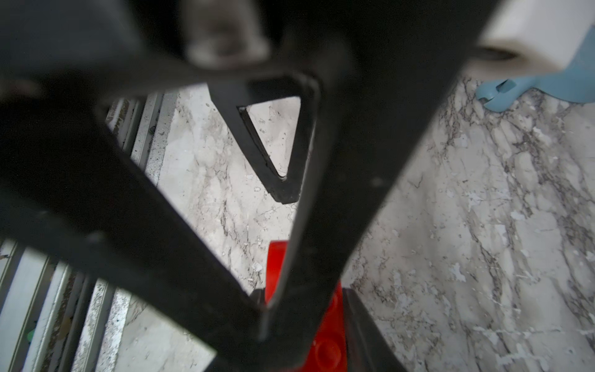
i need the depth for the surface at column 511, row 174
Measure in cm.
20.9
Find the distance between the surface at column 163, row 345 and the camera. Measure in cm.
15.8
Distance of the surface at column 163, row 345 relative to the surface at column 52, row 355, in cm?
8.9
